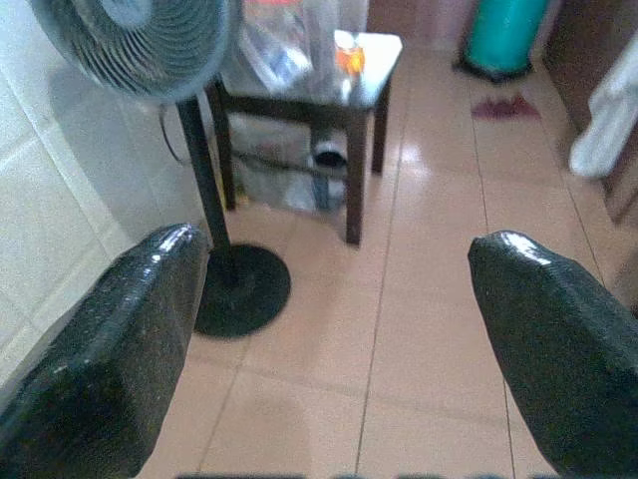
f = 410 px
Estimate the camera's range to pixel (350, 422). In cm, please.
~79.6 cm
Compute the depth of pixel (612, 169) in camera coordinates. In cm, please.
~122.5 cm
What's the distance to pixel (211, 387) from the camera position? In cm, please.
~84.6 cm
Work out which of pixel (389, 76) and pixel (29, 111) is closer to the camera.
Pixel (29, 111)
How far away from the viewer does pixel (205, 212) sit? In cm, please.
~83.0 cm
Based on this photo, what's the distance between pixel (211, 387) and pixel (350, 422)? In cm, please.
~29.6 cm
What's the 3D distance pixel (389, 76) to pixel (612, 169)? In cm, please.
~79.4 cm
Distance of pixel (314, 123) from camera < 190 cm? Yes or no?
Yes
